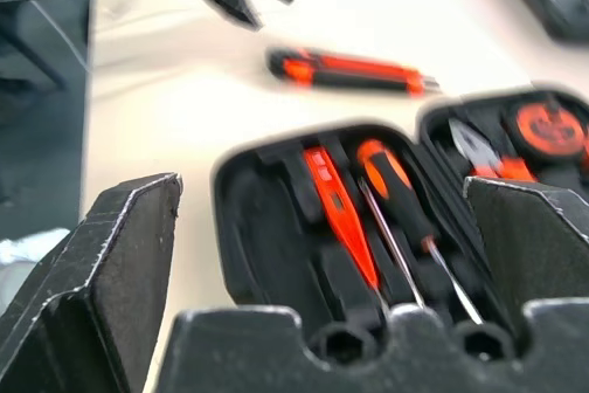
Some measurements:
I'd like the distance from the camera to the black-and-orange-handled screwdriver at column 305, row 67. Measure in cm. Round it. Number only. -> 40
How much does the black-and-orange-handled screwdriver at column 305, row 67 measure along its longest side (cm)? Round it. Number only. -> 15
